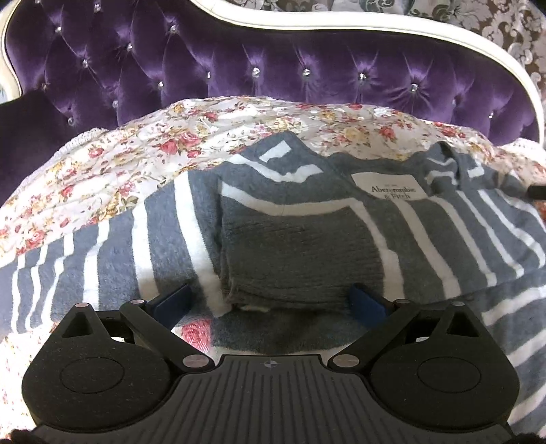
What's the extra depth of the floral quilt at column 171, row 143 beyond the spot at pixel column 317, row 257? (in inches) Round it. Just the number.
4
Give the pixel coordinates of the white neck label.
column 389, row 186
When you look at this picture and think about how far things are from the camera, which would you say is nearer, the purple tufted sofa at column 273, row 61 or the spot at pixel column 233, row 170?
spot at pixel column 233, row 170
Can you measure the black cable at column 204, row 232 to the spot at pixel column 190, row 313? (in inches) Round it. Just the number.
No black cable visible
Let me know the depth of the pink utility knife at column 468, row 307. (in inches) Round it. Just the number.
Not in this picture
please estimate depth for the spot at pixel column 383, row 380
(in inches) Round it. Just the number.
2
